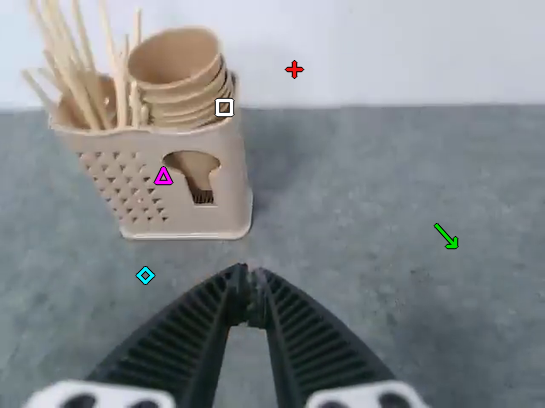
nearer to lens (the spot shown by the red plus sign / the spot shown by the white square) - the spot shown by the white square
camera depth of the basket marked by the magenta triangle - 34 centimetres
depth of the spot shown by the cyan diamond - 39 centimetres
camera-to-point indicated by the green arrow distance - 40 centimetres
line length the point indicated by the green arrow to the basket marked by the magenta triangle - 30 centimetres
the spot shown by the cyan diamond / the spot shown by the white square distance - 20 centimetres
